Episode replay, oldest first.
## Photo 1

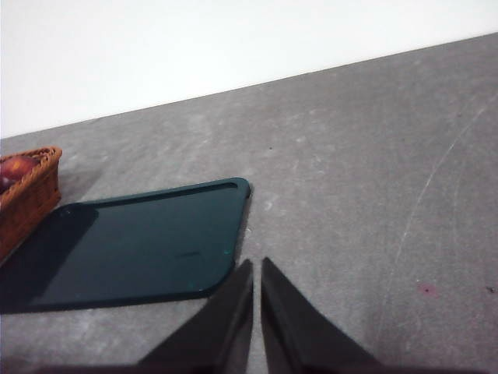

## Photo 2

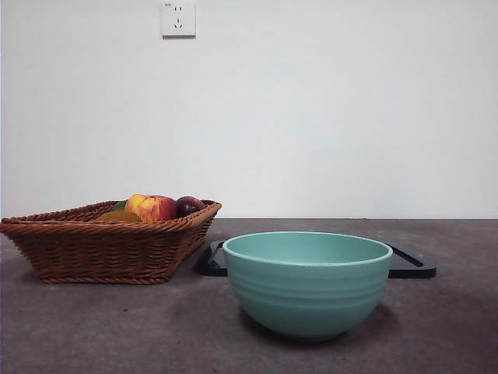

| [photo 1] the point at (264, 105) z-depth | 60.0 cm |
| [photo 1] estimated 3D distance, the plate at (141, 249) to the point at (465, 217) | 28.8 cm |
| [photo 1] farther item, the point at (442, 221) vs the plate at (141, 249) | The plate at (141, 249) |
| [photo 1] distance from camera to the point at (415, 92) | 49.0 cm |
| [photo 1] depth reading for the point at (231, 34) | 65.5 cm |
